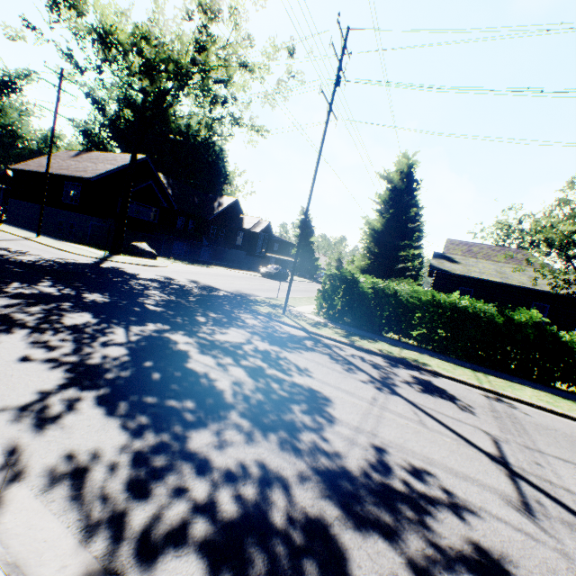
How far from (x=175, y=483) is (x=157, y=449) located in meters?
0.53

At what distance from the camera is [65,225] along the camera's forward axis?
28.9 m

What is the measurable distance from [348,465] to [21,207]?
145 ft

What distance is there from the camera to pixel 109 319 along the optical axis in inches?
282

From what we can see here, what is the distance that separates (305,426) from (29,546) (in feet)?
10.2

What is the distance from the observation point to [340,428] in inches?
176

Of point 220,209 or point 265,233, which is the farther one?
point 265,233

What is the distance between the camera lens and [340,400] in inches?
217

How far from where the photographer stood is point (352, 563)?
2395 mm

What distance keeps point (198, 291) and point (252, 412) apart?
10605 mm

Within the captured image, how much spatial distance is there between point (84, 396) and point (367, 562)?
3.77 m

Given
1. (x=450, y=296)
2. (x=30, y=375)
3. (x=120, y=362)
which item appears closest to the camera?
(x=30, y=375)

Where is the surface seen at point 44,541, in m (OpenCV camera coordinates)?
(-1.74, 1.81, 2.06)

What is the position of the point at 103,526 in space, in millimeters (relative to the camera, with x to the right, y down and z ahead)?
(-1442, 1865, 2256)

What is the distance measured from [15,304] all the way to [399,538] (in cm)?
863

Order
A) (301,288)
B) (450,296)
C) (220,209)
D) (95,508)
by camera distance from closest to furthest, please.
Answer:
(95,508)
(450,296)
(301,288)
(220,209)

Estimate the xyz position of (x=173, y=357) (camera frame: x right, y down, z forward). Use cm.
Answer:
(-228, 139, 573)

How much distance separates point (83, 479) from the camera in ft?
8.59

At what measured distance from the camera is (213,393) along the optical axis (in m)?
4.66

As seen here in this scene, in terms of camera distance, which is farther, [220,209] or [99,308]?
[220,209]

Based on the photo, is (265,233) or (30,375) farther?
(265,233)

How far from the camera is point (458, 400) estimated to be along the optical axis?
22.9ft

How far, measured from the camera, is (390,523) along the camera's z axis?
289cm
